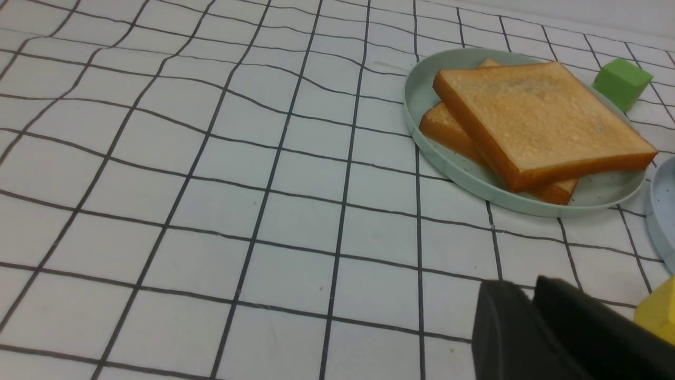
Find the depth of the point at [448, 192]. Report lengths in centimeters. Format: JSON
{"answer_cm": 31.5}
Depth-wise, which is further back, the yellow block located at [659, 314] or the green plate located at [421, 89]? Format: JSON
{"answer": "green plate"}
What is the depth value of the point at [206, 40], in centimeters? Format: JSON
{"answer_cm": 38.0}
What's the distance from my viewpoint to the point at [157, 255], in centimeters? Format: JSON
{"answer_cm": 24.3}
